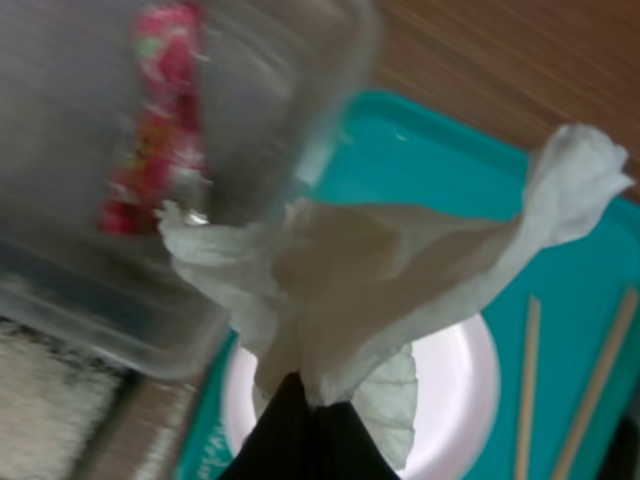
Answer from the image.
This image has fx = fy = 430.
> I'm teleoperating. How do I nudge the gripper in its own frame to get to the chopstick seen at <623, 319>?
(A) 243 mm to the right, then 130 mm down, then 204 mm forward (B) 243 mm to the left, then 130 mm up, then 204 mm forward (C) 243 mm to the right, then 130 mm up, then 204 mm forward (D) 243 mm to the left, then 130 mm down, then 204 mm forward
(A)
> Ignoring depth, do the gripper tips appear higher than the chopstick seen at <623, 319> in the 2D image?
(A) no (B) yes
(A)
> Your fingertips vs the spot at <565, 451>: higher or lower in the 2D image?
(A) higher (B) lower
(A)
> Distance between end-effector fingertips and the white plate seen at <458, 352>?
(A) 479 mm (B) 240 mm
(B)
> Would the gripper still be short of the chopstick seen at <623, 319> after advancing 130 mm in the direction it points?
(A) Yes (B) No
(A)
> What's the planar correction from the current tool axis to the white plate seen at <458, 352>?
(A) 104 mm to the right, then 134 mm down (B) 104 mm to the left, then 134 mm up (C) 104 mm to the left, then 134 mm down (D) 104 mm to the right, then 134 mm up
(A)
